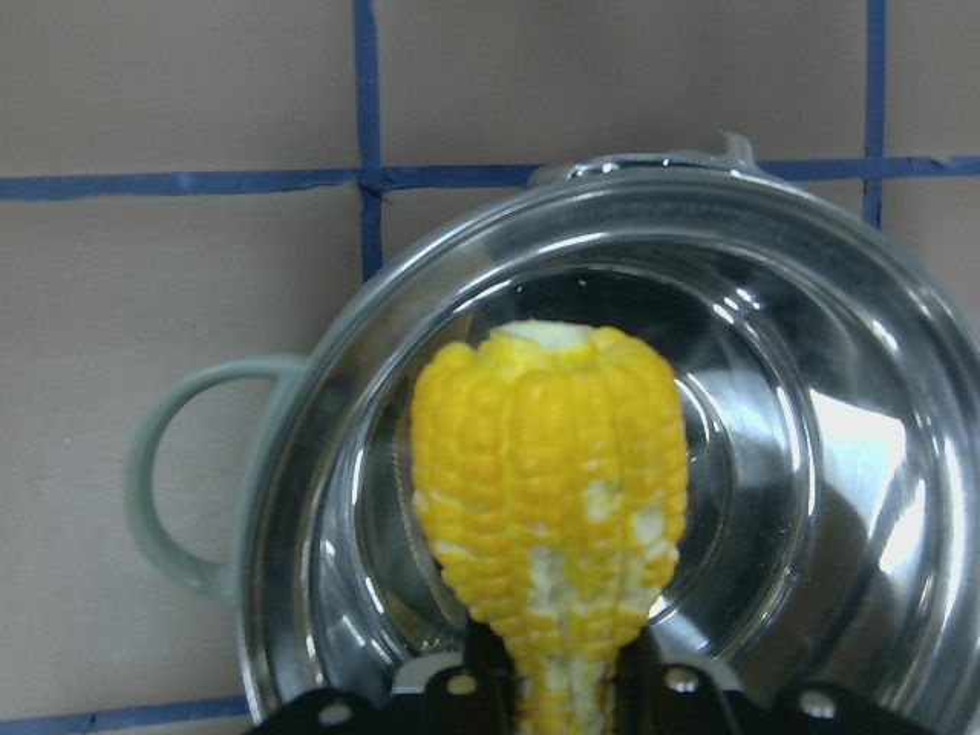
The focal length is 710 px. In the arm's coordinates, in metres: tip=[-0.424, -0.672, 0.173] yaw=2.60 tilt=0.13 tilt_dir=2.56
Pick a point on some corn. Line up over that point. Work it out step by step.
Corn: pixel (548, 450)
Going straight down, the gripper lands at: (549, 624)
Gap right in the picture ≈ -0.008 m
Gap up in the picture ≈ 0.048 m
Picture right, in the arm's axes = (cos(yaw), sin(yaw)) = (cos(2.60), sin(2.60)) = (-0.857, 0.516)
Picture up, in the arm's axes = (-sin(yaw), cos(yaw)) = (-0.516, -0.857)
Move = gap right × picture right + gap up × picture up = -0.008 × (-0.857, 0.516) + 0.048 × (-0.516, -0.857) = (-0.018, -0.045) m
Target = tip + move = (-0.424, -0.672) + (-0.018, -0.045) = (-0.442, -0.717) m
Length of the move = √((-0.018)² + (-0.045)²) = 0.048 m
Lined up before the move (within 0.02 m)? 0.048 ≥ 0.02, so no
